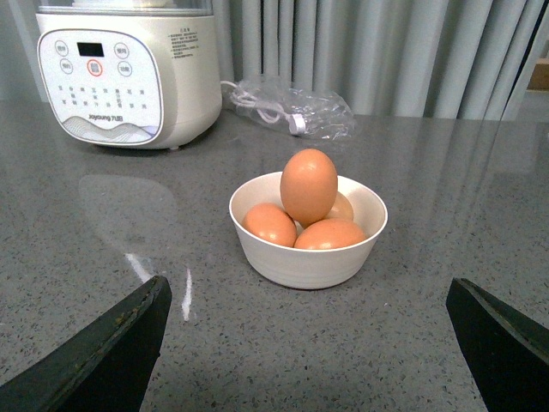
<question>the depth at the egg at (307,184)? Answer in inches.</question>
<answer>About 9.4 in from the camera.</answer>
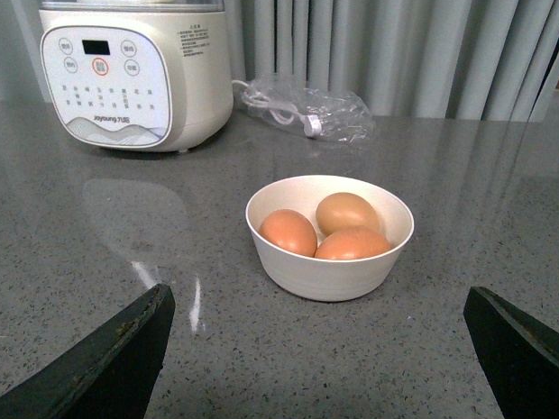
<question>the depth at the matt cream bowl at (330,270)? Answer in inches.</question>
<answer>About 8.5 in from the camera.</answer>
